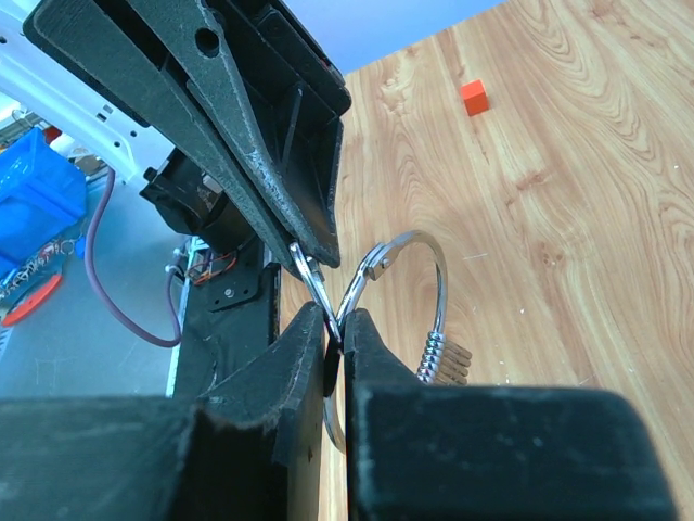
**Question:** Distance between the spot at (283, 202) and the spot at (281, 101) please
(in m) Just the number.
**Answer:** 0.059

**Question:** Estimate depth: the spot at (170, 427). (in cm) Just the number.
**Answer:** 3.3

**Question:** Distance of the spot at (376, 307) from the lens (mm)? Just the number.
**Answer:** 450

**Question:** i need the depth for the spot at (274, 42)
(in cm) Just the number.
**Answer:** 17.5

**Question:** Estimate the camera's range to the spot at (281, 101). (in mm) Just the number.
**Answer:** 184

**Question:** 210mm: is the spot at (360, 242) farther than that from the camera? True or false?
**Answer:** True.

